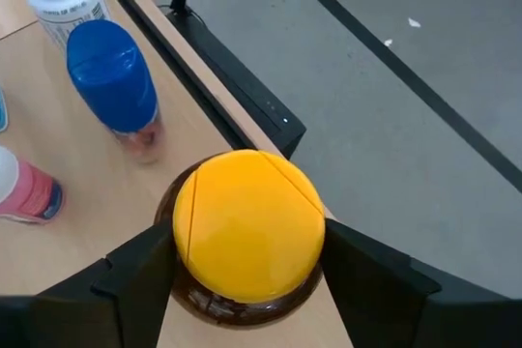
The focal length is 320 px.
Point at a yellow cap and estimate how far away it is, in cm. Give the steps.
Location: (248, 224)
Endpoints: (189, 175), (308, 275)
Apparent span = sqrt((308 - 189)^2 + (275 - 175)^2) = 155 px
True span ≈ 4.7 cm
Distance from the camera = focal length * true span / apparent span = 320 * 4.7 / 155 = 9.7 cm
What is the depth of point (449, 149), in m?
1.216
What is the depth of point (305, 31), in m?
1.368
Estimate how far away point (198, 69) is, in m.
0.315
